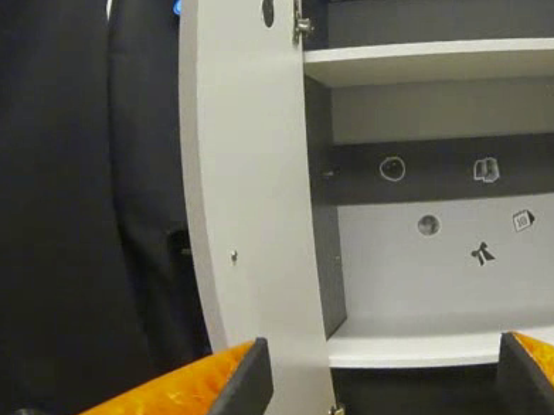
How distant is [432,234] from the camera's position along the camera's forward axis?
713 millimetres

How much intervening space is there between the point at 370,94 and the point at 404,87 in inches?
2.24

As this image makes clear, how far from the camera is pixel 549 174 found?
0.638 m

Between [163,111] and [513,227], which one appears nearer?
[513,227]

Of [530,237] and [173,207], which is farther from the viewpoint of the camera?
[173,207]

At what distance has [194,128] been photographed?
0.905ft

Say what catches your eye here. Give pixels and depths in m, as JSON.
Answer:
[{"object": "grey shoe cabinet", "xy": [468, 57], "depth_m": 0.459}]

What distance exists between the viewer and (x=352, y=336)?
25.73 inches

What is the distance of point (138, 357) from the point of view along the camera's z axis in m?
1.057

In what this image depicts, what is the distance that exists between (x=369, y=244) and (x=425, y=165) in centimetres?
17.8

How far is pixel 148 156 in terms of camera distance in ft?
3.325

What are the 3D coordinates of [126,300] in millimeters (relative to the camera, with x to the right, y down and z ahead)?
(-373, 261, 1049)

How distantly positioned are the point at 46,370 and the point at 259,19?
899mm

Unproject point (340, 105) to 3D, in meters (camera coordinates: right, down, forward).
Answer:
(0.101, -0.187, 0.711)

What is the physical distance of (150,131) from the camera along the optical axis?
1005mm

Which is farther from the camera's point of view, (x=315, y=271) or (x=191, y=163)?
(x=315, y=271)

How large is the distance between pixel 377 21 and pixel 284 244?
18.41 inches

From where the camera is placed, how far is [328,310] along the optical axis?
24.25 inches
